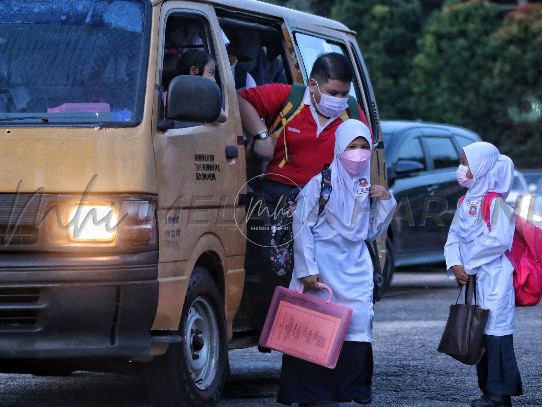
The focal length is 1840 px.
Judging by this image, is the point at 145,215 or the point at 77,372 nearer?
the point at 145,215

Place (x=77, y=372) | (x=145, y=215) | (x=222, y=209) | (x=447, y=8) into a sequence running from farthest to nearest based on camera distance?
(x=447, y=8) > (x=77, y=372) > (x=222, y=209) > (x=145, y=215)

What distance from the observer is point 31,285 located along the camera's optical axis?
819 centimetres

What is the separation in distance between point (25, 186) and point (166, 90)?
2419 millimetres

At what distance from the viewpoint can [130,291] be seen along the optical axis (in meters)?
8.37

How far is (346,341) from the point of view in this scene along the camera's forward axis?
33.7 feet

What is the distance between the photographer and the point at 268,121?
11.2 m

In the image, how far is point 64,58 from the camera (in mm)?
9289

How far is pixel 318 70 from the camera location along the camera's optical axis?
10758 mm

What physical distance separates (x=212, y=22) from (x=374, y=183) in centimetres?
310

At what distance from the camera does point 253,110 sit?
10984 millimetres

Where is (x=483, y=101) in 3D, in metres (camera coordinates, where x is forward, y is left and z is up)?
(73.50, -8.47, 4.07)

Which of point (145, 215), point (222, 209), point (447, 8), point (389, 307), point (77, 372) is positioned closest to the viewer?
point (145, 215)

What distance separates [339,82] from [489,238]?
4.07 ft

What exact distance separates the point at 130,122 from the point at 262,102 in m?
2.33

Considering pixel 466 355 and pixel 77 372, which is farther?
pixel 77 372

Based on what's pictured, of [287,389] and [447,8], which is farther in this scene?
[447,8]

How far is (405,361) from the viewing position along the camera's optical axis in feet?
44.8

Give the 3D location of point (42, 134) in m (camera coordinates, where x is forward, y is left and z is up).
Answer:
(8.62, 1.07, 0.32)

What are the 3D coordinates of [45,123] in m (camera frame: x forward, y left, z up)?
(8.77, 1.07, 0.38)

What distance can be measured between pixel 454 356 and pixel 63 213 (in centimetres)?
307

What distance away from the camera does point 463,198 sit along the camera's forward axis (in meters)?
11.0

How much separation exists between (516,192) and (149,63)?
114 ft
